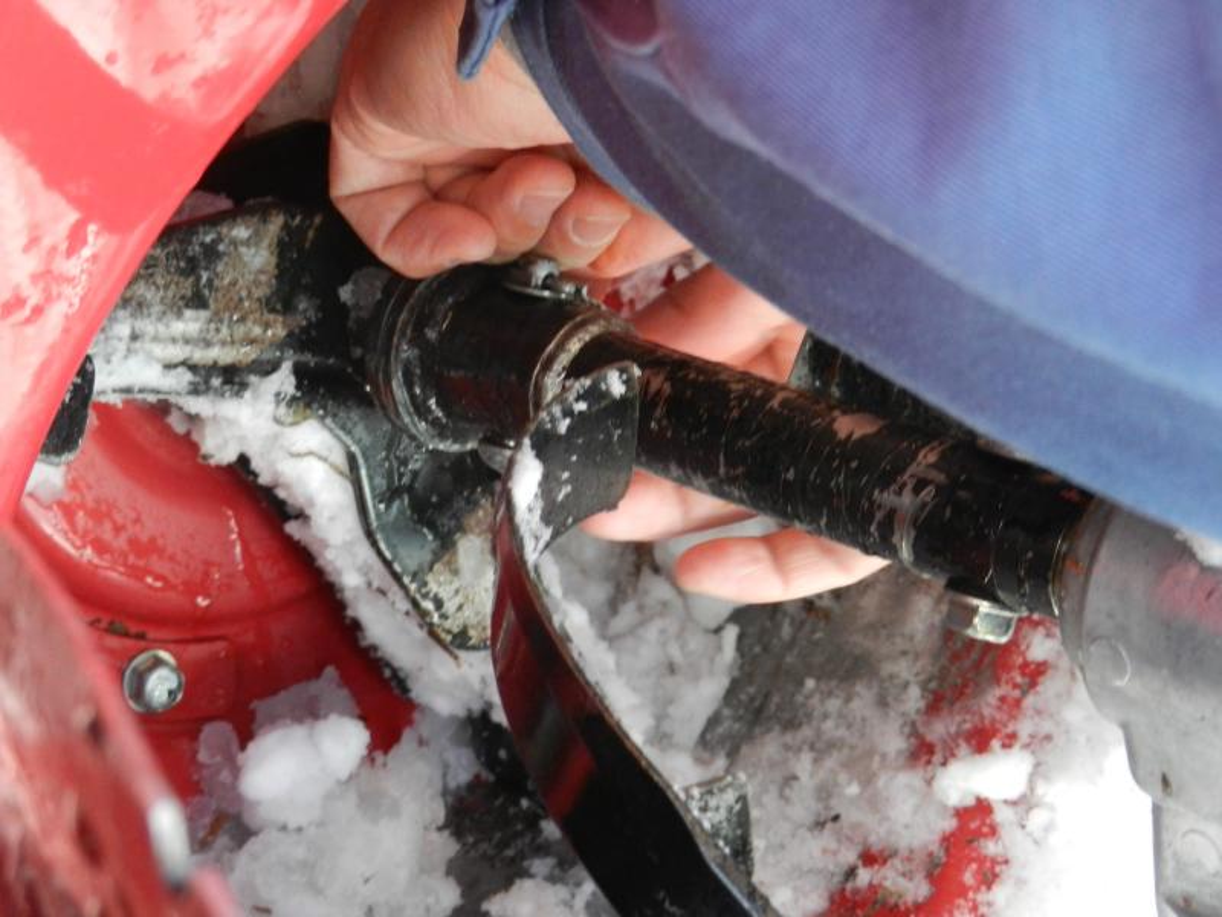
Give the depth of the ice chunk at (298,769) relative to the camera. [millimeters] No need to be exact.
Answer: around 607 millimetres
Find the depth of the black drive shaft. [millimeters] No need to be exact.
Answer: around 528 millimetres
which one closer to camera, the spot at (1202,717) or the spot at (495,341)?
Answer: the spot at (1202,717)
